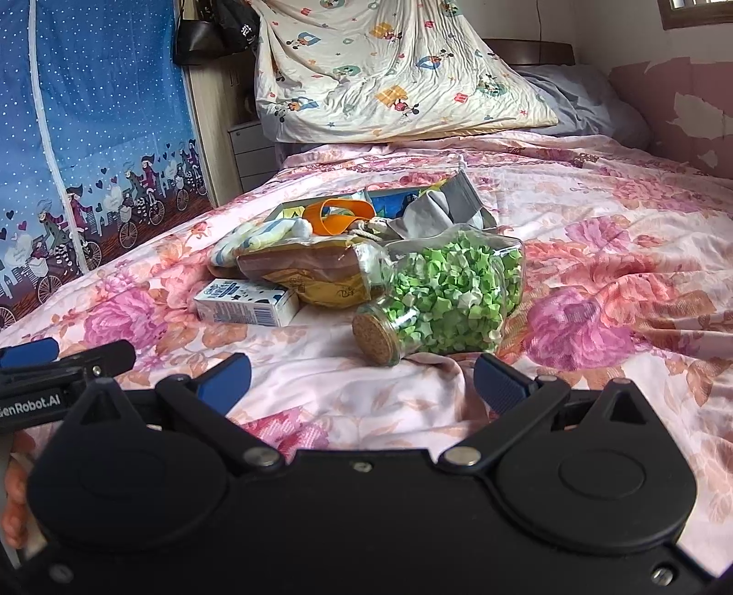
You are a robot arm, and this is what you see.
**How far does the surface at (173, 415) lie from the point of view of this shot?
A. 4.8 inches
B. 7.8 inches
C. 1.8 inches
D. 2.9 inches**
D

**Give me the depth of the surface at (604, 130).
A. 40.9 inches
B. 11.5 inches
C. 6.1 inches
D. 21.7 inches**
A

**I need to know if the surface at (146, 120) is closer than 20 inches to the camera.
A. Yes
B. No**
B

